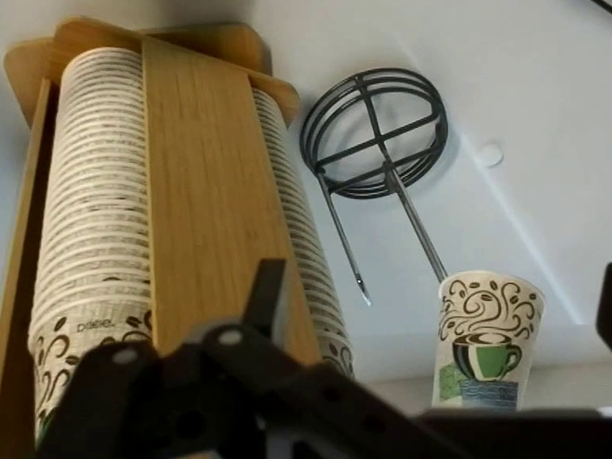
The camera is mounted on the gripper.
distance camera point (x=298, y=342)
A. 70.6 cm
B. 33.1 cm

B. 33.1 cm

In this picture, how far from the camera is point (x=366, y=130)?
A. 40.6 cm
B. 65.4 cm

B. 65.4 cm

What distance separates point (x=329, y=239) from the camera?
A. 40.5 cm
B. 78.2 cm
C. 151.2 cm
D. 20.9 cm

B. 78.2 cm

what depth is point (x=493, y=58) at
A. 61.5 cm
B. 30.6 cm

A. 61.5 cm

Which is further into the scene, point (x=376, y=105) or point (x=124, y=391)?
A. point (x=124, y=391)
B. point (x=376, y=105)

B. point (x=376, y=105)

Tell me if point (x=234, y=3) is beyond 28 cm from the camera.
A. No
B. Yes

B. Yes

